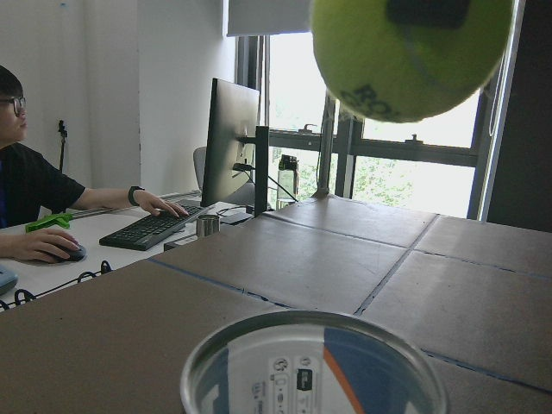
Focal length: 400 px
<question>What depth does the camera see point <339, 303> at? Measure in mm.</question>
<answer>Approximately 621 mm.</answer>
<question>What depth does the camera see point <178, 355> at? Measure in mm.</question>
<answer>Approximately 467 mm.</answer>
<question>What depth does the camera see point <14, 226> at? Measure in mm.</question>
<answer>Approximately 1214 mm.</answer>
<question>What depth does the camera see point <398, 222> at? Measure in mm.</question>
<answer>Approximately 1121 mm.</answer>
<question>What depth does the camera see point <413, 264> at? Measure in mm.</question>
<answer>Approximately 803 mm.</answer>
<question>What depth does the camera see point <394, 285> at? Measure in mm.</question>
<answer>Approximately 698 mm.</answer>
